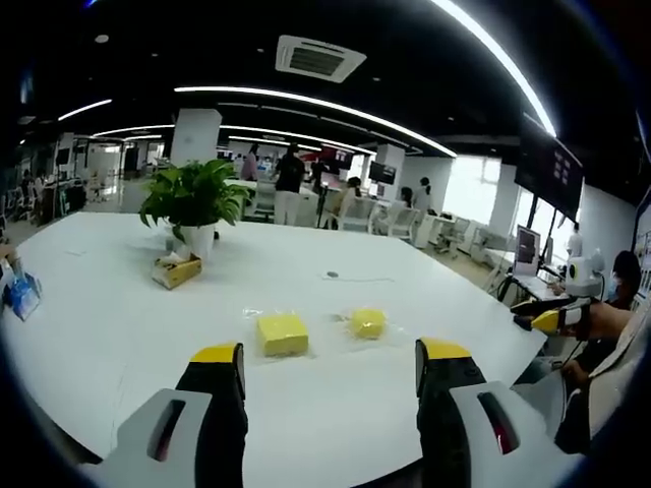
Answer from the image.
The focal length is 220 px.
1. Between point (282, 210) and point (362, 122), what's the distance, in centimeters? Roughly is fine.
372 cm
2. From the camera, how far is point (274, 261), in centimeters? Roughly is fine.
74 cm
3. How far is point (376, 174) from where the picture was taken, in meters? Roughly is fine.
3.83 m
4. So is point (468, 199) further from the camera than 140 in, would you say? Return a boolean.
True
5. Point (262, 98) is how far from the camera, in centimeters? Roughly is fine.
404 cm
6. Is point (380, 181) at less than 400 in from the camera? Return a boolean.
True
